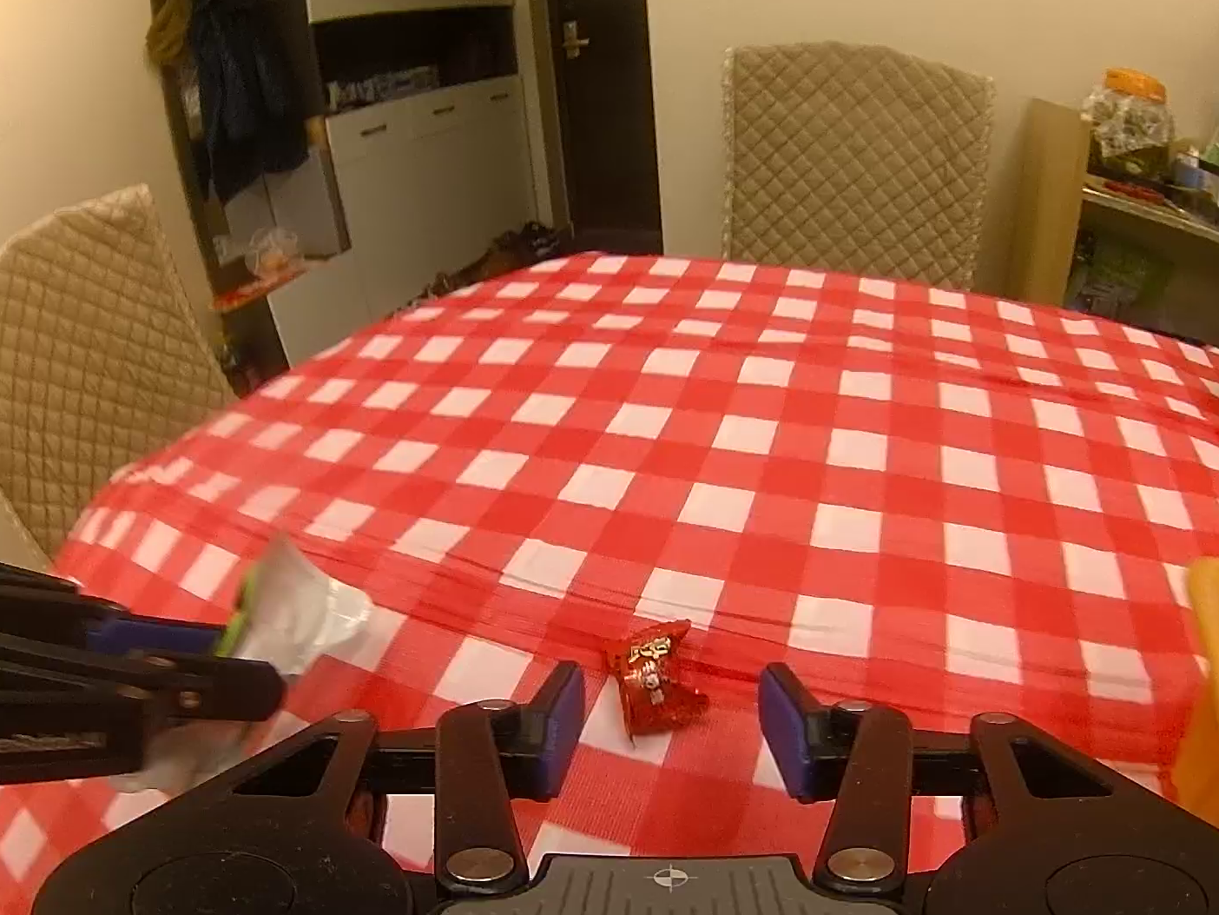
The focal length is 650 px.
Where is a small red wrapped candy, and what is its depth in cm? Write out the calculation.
Location: (659, 677)
Edges: (645, 630), (668, 732)
Apparent span = √((668 - 645)² + (732 - 630)²) = 105 px
True span ≈ 3.3 cm
Depth = focal length × true span / apparent span = 650 × 3.3 / 105 = 20.4 cm
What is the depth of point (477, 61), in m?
2.22
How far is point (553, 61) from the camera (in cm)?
243.8
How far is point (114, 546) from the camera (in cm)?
26.6
